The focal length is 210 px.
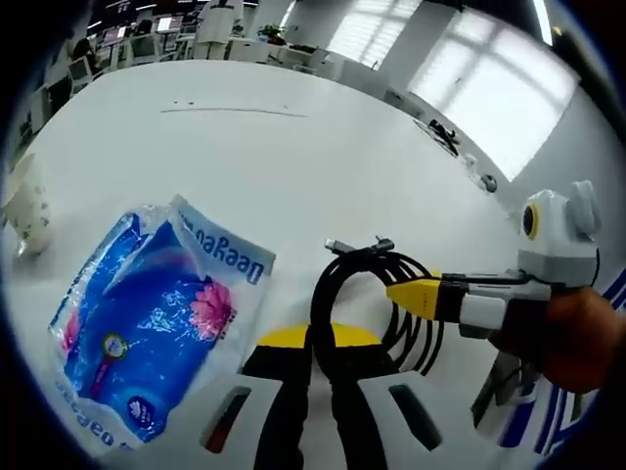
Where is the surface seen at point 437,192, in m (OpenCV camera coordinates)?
(0.280, -0.098, 0.427)

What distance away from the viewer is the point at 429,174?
0.484 metres

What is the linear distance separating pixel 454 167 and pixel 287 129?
81.7cm

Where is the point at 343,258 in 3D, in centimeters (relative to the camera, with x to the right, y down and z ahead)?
(1.9, 1.9, 15.8)

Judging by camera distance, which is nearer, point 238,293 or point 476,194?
point 238,293

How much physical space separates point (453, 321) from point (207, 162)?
0.275 meters

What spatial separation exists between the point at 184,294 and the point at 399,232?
249mm

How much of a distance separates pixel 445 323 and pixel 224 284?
0.780 ft

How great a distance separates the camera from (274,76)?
1.795 feet

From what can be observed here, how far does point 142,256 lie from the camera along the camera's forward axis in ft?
0.284

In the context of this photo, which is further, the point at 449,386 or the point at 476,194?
the point at 476,194

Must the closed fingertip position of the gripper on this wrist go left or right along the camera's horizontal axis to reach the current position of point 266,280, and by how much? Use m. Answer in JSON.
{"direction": "left", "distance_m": 0.033}

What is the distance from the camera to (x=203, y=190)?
0.583ft

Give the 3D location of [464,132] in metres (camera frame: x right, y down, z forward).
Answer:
(1.608, -1.123, 1.682)

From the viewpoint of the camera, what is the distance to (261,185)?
0.696ft

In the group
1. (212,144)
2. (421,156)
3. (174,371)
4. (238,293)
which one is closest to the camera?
(174,371)

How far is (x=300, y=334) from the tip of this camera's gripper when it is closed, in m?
0.033

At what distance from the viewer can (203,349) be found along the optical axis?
9.7cm

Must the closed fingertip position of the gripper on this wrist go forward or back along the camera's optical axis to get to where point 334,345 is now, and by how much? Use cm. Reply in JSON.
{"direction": "back", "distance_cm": 4.2}

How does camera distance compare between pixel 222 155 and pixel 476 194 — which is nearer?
pixel 222 155

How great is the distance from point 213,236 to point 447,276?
17.9cm

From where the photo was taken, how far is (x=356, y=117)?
20.57 inches

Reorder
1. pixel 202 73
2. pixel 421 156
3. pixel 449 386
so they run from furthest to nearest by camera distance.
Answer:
pixel 421 156 > pixel 202 73 > pixel 449 386

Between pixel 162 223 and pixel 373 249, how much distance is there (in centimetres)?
15.0

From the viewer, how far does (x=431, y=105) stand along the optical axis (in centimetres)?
190.5

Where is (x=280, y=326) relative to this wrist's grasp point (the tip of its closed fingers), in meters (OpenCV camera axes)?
(-0.026, 0.016, 0.012)

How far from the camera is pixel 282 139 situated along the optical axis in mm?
286
